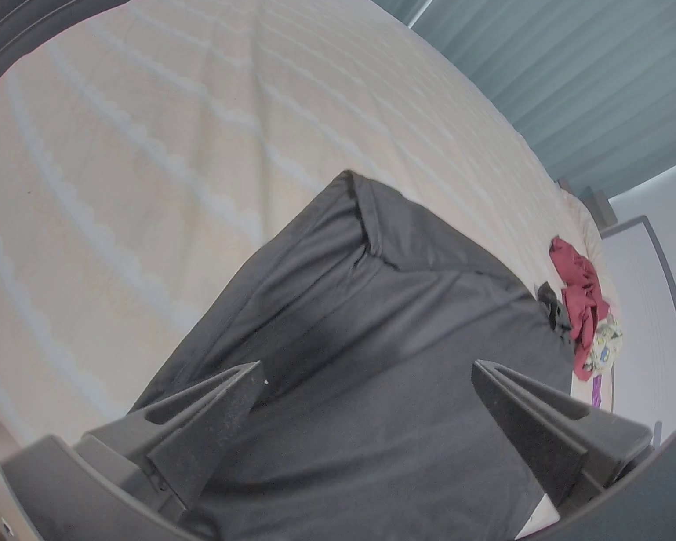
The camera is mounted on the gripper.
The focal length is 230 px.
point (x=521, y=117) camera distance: 92 centimeters
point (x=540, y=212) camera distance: 51 centimeters
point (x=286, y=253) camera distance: 17 centimeters
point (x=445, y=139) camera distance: 35 centimeters
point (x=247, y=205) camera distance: 17 centimeters
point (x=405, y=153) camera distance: 28 centimeters
